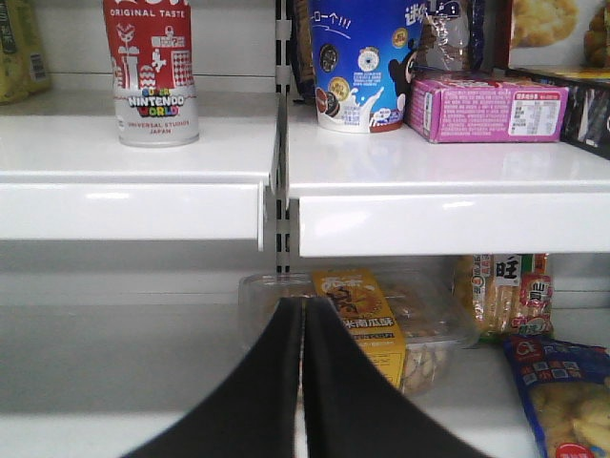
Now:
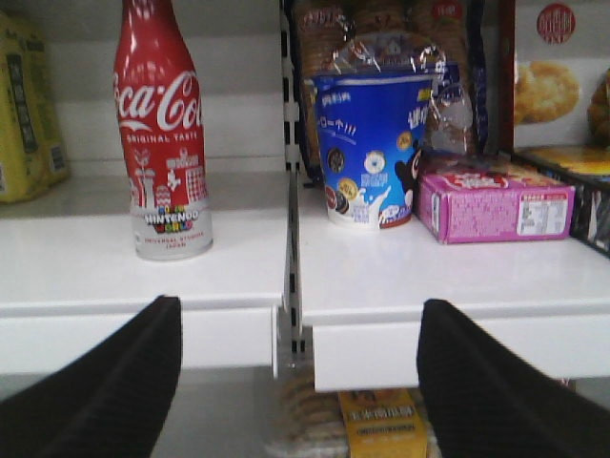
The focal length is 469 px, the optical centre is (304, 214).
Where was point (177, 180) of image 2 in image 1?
[162, 61]
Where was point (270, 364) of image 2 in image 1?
[255, 238]
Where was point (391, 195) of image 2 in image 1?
[383, 96]
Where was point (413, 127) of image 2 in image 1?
[409, 23]
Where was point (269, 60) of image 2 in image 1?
out of view
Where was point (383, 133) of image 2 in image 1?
[379, 28]
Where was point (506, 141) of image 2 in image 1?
[501, 64]
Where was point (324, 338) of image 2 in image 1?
[311, 207]
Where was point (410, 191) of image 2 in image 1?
[402, 95]
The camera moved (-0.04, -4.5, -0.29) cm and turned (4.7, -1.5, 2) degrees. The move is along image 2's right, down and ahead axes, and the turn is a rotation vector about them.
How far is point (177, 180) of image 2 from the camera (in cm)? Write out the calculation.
In image 1: (162, 61)
Lens distortion: small
With the camera's turn undone = (162, 61) rotated by (-4.7, 1.5, -2) degrees = (174, 108)
Disparity in y = 108 − 180 = -72 px
Pixels from centre = 108 − 214 = -106 px
Depth = (focal length × move down − pixels from centre × move ahead) / disparity = (469 × (-4.5) − (-106) × (-0.29)) / (-72) = (-2110.5 − 30.74) / (-72) = -2141.24 / (-72) = 29.7 cm
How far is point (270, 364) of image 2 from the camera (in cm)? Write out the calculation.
In image 1: (255, 238)
Lens distortion: small
With the camera's turn undone = (255, 238) rotated by (-4.7, 1.5, -2) degrees = (269, 278)
Disparity in y = 278 − 364 = -86 px
Pixels from centre = 278 − 214 = 64 px
Depth = (focal length × move down − pixels from centre × move ahead) / disparity = (469 × (-4.5) − 64 × (-0.29)) / (-86) = (-2110.5 − (-18.56)) / (-86) = -2091.94 / (-86) = 24.3 cm
